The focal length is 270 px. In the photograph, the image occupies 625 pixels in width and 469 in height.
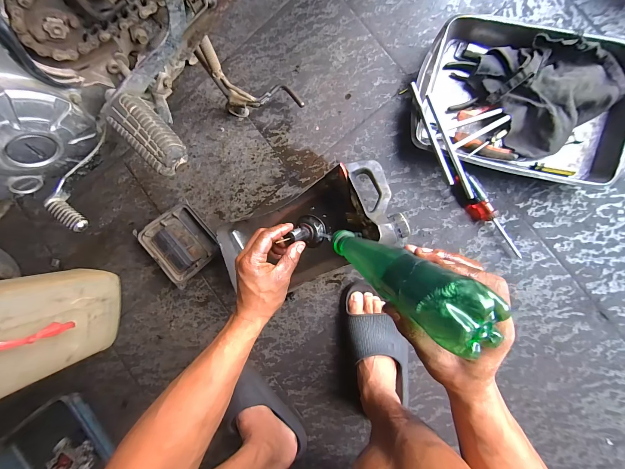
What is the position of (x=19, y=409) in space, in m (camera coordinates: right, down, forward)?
(-0.700, 0.417, 0.636)

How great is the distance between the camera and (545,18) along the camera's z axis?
0.487m

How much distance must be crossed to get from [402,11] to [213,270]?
0.655m

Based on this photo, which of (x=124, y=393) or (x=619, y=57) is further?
(x=124, y=393)

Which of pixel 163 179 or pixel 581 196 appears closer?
pixel 581 196

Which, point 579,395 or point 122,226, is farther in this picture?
point 122,226

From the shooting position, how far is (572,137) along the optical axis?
47.3cm

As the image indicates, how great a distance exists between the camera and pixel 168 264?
0.556 m

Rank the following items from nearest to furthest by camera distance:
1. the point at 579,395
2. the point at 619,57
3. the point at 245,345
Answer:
1. the point at 245,345
2. the point at 619,57
3. the point at 579,395

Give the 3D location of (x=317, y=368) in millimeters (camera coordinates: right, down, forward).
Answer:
(9, 283, 562)

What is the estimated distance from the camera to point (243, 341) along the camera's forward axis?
34.3cm

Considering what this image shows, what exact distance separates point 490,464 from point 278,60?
0.702 m

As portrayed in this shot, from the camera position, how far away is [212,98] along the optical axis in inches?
22.96

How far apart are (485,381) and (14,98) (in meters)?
0.509

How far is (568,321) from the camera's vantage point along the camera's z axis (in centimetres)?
48.5

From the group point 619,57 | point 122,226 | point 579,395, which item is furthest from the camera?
point 122,226

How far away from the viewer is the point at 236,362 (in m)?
0.339

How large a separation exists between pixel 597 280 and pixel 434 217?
29.7 cm

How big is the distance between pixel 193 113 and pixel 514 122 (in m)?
0.635

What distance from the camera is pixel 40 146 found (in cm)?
29.7

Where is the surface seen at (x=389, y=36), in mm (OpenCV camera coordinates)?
(153, -392, 528)

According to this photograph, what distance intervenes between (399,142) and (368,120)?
7.7cm

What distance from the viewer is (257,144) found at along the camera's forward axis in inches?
22.51
